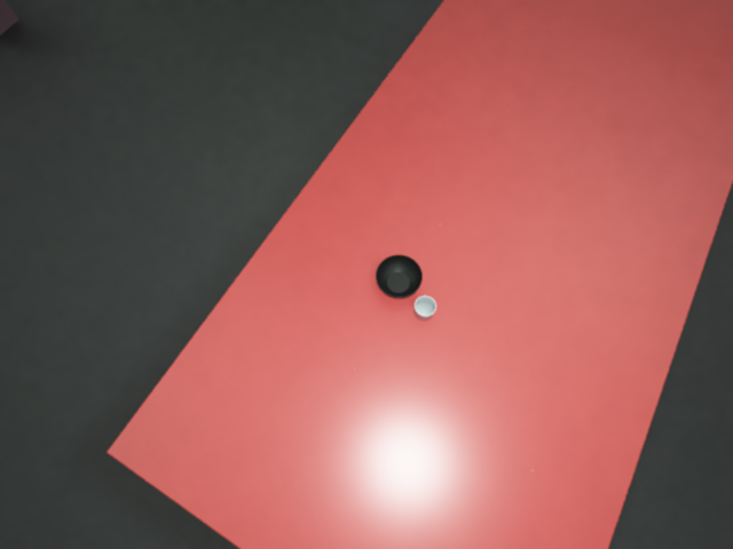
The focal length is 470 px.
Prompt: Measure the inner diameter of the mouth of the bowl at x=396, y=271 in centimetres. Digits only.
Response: 9.2

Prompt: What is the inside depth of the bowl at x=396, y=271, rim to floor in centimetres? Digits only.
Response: 3.5

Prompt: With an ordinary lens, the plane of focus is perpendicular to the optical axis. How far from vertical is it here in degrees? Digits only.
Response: 66

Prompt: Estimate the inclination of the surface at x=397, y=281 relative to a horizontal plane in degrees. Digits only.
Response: 0

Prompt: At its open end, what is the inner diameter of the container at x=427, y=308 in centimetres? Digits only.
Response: 4.0

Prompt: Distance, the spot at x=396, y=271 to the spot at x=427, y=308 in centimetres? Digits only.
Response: 10.2

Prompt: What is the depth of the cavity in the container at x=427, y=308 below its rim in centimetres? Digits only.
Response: 3.3

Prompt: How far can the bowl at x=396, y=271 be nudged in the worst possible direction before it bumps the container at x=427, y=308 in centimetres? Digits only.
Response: 1.2

